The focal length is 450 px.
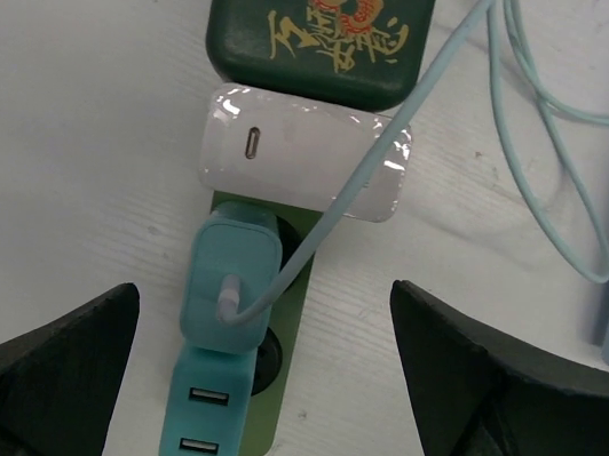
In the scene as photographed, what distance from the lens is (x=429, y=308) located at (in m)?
0.114

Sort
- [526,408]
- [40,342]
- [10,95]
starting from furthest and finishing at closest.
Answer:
[10,95] → [40,342] → [526,408]

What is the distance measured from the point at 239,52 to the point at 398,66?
4.0 cm

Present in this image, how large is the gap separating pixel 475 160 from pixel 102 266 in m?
0.182

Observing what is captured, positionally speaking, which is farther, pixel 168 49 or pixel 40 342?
pixel 168 49

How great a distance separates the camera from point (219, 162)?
11.6cm

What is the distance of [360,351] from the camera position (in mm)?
224

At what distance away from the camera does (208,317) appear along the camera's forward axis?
139 millimetres

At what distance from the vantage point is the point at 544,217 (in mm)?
216

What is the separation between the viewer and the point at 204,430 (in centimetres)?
14.3

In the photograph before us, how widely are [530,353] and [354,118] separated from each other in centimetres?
6.7

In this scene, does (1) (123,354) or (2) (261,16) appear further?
(1) (123,354)

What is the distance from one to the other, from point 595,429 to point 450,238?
0.546ft

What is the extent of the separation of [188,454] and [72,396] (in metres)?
0.059

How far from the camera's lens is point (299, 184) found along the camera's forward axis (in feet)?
0.389

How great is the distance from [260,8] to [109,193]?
0.129 meters

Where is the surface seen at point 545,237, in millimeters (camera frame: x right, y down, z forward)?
(116, 4, 218)

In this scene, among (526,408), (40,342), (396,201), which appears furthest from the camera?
(396,201)

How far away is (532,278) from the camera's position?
222 millimetres

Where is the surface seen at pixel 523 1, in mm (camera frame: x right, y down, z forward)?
(97, -100, 195)

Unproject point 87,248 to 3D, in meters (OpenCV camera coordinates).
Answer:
(-0.102, 0.010, 0.206)

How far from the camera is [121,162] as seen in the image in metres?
0.199

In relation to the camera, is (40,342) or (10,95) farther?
(10,95)
